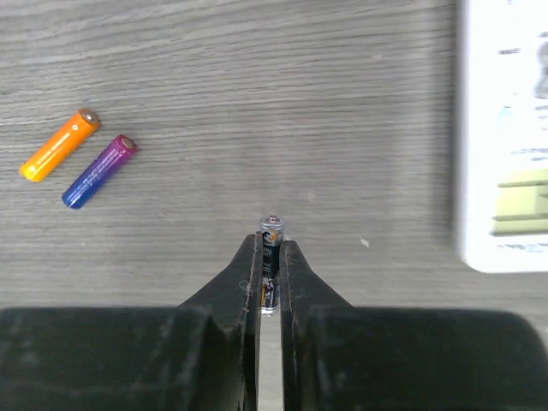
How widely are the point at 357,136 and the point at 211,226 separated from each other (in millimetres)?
78

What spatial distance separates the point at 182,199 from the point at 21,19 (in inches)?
4.09

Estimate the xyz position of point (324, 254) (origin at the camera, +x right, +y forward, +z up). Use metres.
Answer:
(0.023, 0.171, -0.023)

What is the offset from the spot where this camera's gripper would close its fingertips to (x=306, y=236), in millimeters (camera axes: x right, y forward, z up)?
(16, 20, 3)

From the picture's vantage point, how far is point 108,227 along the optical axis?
0.602ft

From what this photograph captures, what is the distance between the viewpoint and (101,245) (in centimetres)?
18.7

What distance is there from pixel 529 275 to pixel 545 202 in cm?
4.5

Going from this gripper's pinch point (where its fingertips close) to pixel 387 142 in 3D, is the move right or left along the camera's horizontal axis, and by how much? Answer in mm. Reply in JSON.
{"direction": "right", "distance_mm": 48}

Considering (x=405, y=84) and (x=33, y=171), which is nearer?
(x=405, y=84)

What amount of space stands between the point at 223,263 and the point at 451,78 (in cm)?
12.7

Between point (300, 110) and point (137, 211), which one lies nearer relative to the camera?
point (300, 110)

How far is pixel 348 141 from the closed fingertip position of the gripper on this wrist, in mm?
55

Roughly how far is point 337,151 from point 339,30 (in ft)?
0.156

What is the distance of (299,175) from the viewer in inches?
6.40

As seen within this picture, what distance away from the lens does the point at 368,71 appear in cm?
14.7

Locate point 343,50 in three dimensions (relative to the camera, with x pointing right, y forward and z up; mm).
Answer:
(28, 146, 61)

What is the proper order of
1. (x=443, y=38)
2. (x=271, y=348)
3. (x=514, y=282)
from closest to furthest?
(x=443, y=38) < (x=514, y=282) < (x=271, y=348)

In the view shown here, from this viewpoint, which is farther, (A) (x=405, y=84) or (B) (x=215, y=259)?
(B) (x=215, y=259)

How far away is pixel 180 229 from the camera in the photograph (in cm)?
17.8

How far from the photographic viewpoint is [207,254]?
18.0 centimetres

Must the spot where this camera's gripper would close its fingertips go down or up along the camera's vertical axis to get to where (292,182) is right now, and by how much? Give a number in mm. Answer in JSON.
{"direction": "up", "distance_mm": 27}

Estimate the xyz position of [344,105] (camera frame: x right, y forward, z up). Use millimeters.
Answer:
(29, 152, 41)

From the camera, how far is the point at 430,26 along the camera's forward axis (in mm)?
139

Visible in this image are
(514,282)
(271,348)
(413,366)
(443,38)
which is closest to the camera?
(413,366)

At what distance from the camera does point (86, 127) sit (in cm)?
16.2

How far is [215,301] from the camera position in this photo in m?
0.084

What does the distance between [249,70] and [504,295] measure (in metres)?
0.150
